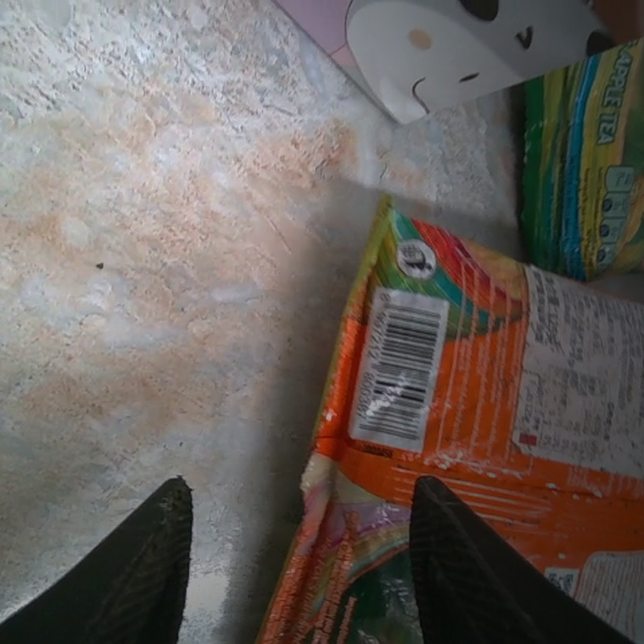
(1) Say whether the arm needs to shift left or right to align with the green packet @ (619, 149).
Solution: Going by the photo, right.
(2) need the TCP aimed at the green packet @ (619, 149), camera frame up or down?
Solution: Needs to go up.
